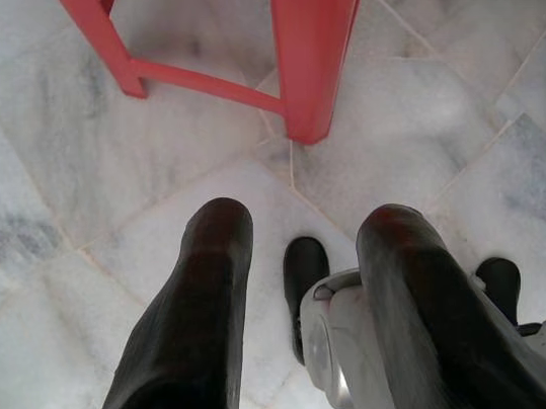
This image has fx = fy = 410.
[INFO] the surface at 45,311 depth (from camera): 648 millimetres
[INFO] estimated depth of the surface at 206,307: 65 millimetres
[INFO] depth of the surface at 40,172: 654 millimetres
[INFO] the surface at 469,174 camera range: 649 millimetres
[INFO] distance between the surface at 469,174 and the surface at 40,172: 679 millimetres
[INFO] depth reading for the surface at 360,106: 653 millimetres
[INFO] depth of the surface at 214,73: 650 millimetres
